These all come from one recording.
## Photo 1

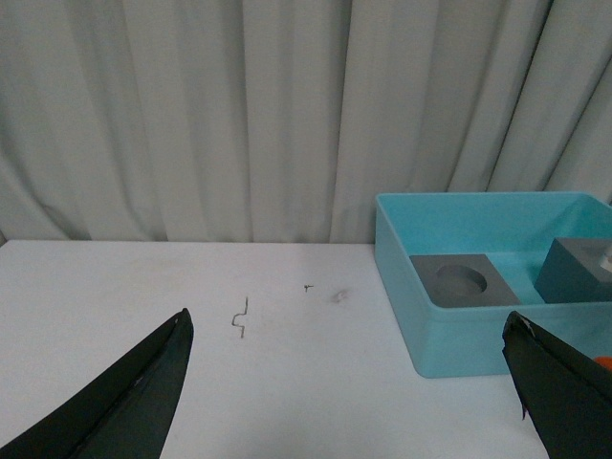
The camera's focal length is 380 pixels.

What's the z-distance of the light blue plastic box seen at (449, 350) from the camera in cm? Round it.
36

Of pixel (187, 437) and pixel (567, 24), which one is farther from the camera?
pixel (567, 24)

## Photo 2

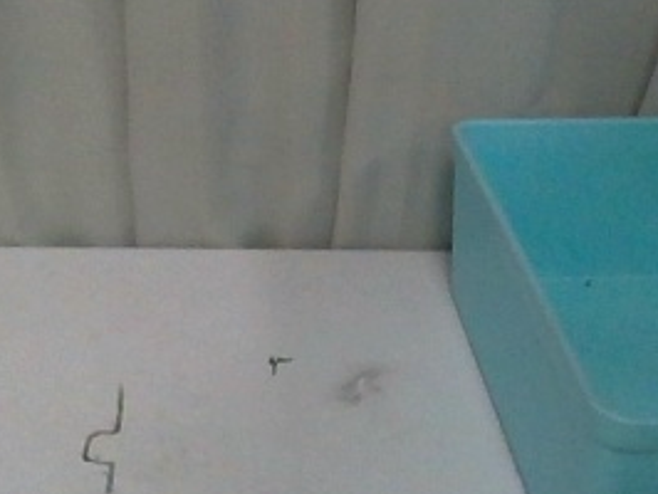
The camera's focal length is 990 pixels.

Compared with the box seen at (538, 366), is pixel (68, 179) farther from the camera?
yes

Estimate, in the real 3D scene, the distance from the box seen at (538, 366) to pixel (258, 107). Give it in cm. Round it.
22

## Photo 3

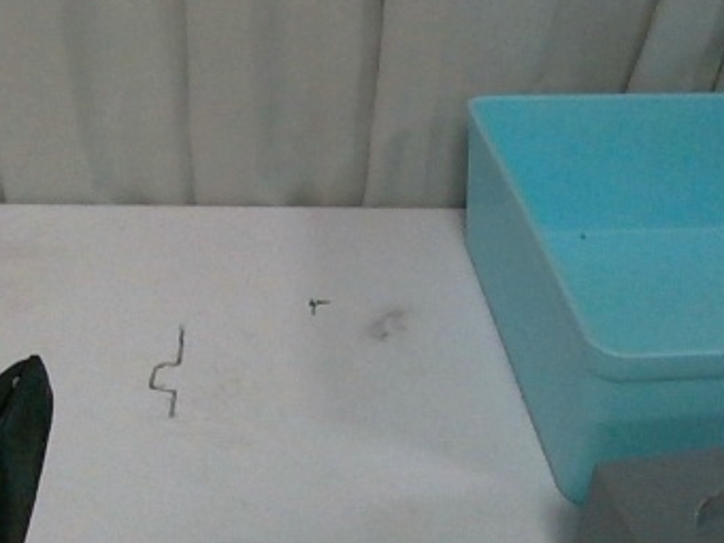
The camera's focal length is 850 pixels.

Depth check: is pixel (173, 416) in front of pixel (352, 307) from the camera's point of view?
yes

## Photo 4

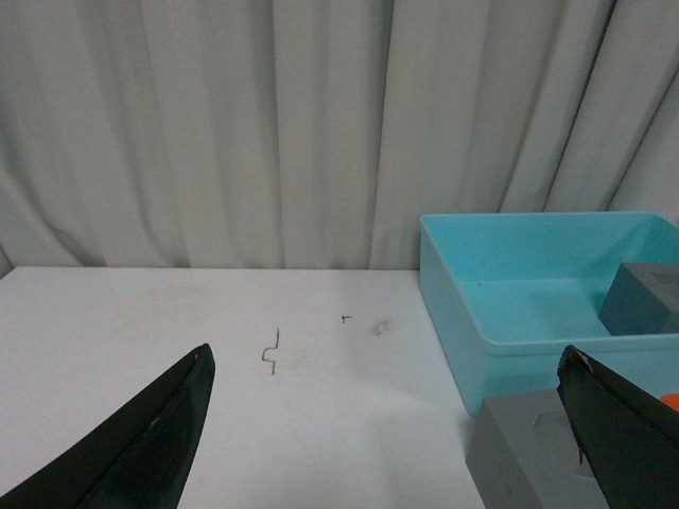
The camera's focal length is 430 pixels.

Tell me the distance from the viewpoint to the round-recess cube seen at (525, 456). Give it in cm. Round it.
27

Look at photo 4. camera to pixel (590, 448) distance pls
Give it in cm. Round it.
9

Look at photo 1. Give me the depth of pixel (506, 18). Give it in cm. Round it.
43

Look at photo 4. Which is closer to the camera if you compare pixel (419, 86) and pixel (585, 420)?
pixel (585, 420)

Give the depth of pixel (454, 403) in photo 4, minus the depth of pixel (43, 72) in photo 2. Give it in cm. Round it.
-11

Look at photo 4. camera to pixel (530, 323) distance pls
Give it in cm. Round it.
51

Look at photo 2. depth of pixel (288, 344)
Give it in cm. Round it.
53

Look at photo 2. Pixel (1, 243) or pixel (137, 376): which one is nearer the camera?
pixel (137, 376)

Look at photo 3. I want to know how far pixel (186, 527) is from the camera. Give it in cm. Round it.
39

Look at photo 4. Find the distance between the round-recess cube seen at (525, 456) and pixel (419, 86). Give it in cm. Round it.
36

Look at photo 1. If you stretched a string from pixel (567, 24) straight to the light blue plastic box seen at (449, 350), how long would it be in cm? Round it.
39

